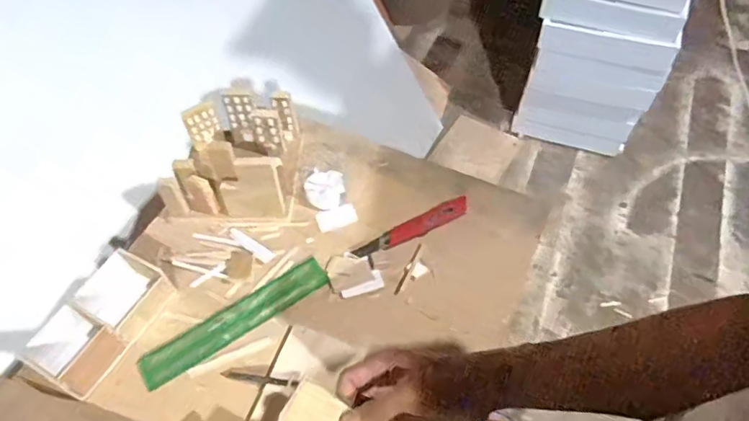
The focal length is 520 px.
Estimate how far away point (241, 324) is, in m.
0.654
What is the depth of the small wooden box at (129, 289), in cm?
67.3
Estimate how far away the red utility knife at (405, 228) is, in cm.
74.0
